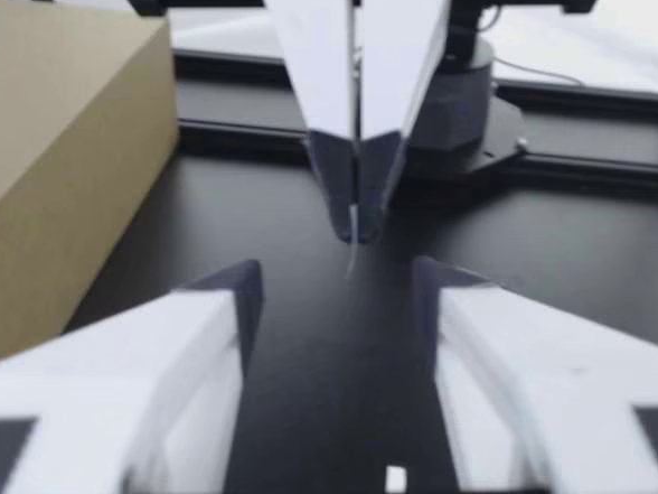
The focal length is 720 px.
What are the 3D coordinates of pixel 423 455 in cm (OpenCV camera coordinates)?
(5.3, 11.7, 40.0)

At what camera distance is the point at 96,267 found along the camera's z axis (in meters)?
0.51

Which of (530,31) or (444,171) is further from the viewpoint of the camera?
(530,31)

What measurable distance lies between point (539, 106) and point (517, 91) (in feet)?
0.10

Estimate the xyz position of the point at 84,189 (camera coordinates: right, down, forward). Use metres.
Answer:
(-0.161, -0.038, 0.474)

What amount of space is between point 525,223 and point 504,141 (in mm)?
95

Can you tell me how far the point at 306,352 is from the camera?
0.46 metres

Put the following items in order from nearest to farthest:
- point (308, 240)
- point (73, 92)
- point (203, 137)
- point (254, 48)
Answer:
point (73, 92) → point (308, 240) → point (203, 137) → point (254, 48)

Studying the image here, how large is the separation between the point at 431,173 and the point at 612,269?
0.543ft

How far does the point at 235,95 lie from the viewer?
75.3cm

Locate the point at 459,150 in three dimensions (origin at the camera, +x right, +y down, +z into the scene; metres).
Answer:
(0.115, -0.085, 0.627)

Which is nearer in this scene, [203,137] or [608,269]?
[608,269]

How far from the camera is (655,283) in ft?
1.73

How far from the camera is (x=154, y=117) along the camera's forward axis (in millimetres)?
596

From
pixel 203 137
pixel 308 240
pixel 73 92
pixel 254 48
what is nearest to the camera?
pixel 73 92

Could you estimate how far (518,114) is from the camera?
68.3 cm

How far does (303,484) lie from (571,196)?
368 millimetres

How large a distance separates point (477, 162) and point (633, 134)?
20.6cm

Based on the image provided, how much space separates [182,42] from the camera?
850 millimetres

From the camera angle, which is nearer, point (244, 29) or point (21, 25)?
point (21, 25)

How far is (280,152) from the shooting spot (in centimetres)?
66.4

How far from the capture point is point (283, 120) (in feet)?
2.34

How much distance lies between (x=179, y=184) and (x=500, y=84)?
0.37m
